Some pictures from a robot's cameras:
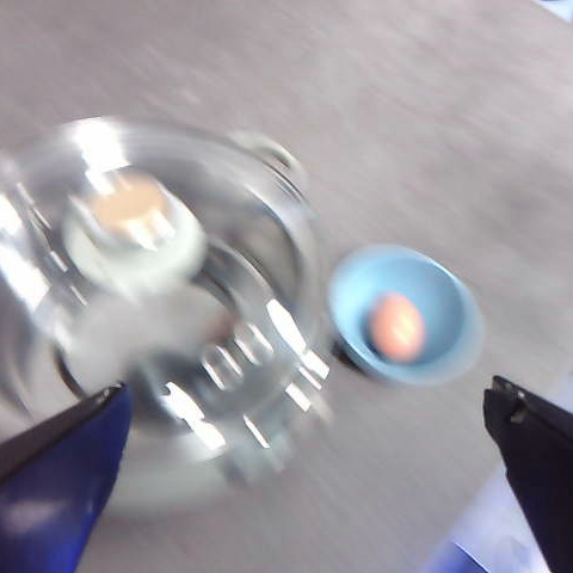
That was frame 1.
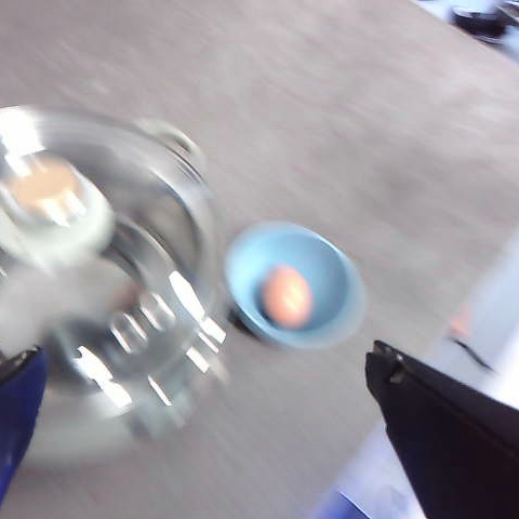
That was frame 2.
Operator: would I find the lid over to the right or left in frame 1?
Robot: Left
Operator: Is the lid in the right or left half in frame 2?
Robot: Left
